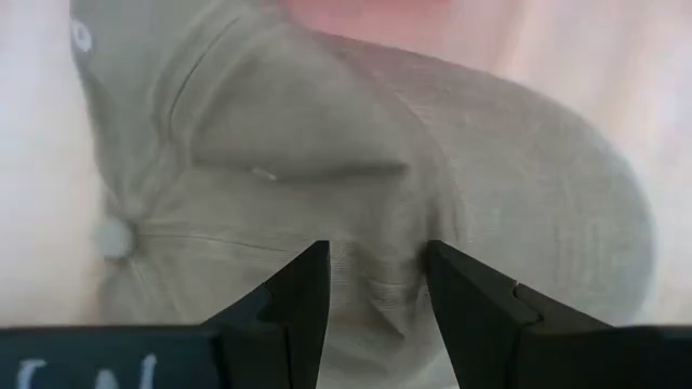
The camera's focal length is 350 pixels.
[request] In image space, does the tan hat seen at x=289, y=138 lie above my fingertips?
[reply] Yes.
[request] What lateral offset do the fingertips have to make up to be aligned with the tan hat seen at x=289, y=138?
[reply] Left 3.2 cm.
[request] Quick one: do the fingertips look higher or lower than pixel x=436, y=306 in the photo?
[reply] Higher.
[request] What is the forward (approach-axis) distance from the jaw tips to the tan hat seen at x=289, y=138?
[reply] Roughly 2.9 cm.
